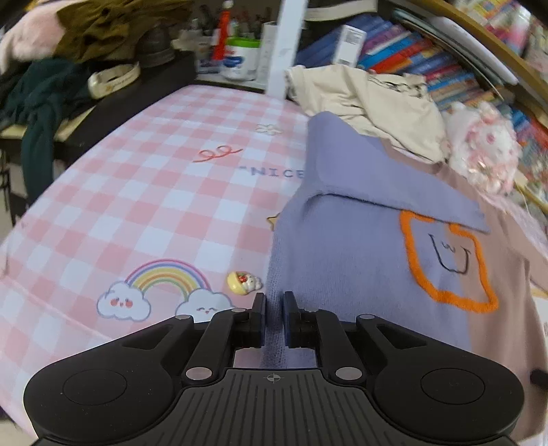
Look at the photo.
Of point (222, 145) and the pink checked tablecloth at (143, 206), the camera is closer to the pink checked tablecloth at (143, 206).
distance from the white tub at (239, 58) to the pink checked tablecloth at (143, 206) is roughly 433mm
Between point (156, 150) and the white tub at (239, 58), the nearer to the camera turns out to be point (156, 150).
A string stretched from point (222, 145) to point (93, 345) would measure 259mm.
